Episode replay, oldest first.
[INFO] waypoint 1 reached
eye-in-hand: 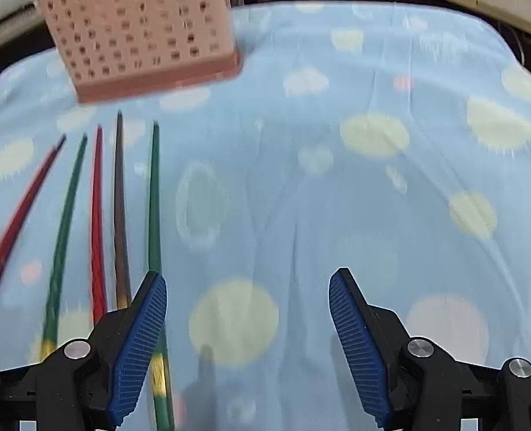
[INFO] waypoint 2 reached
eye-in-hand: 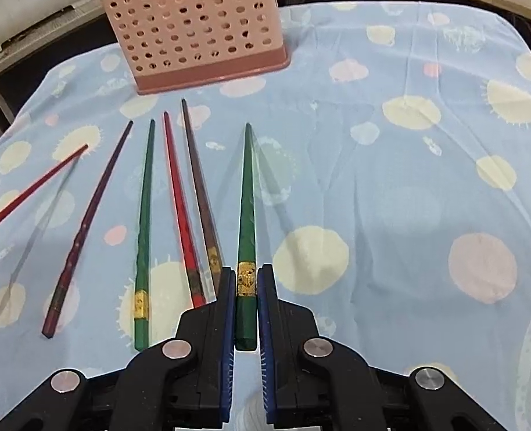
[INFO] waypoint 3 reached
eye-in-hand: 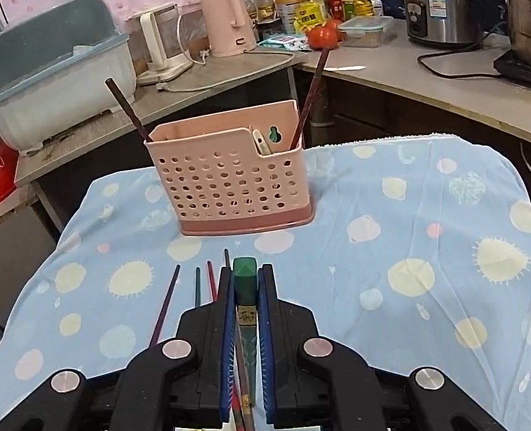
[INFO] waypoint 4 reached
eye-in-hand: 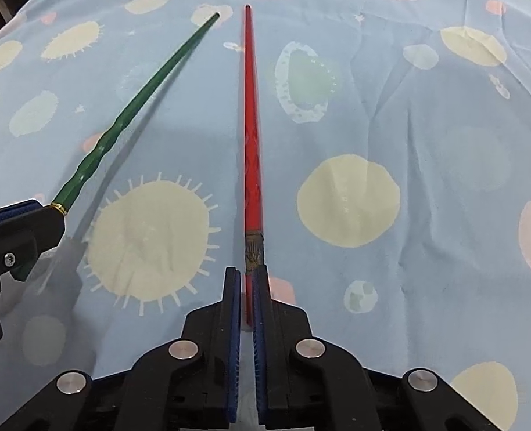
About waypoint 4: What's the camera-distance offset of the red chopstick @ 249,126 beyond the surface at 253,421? 2.8 in
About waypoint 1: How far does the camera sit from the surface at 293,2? 33.9 in
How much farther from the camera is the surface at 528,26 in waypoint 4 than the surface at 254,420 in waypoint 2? 1.8 in
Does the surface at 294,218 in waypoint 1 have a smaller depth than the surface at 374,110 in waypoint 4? no
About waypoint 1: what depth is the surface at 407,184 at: 8.5 in
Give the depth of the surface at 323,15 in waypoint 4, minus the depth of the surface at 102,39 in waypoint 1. -2.0 in
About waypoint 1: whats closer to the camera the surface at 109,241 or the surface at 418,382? the surface at 418,382
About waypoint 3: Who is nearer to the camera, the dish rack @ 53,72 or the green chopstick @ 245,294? the green chopstick
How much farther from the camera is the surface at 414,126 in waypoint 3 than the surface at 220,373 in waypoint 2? 29.8 in
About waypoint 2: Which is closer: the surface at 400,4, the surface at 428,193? the surface at 428,193
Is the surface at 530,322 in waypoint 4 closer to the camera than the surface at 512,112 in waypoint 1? yes
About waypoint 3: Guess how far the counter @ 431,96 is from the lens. 25.1 in
